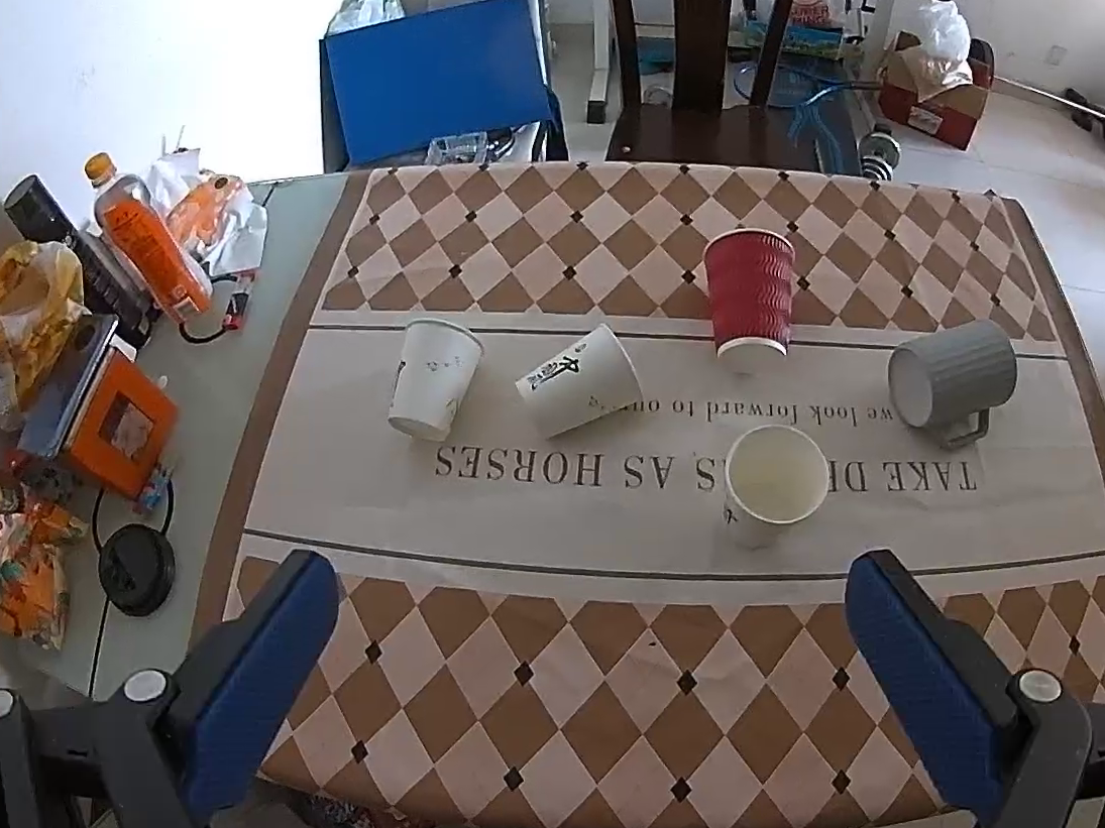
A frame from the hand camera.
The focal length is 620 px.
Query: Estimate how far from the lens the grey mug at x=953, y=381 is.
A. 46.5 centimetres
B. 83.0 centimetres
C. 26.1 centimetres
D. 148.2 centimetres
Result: A.
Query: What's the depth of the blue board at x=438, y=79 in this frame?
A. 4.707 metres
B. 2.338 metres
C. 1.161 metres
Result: C.
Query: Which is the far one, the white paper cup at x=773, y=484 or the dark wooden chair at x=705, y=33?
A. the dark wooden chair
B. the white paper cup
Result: A.
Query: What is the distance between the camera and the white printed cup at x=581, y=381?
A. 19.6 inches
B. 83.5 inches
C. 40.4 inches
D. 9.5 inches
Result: A.
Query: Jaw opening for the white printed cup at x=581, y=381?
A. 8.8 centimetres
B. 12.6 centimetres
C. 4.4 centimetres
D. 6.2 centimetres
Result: D.
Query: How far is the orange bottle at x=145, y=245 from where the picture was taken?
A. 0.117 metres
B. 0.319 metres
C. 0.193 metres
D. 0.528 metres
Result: D.
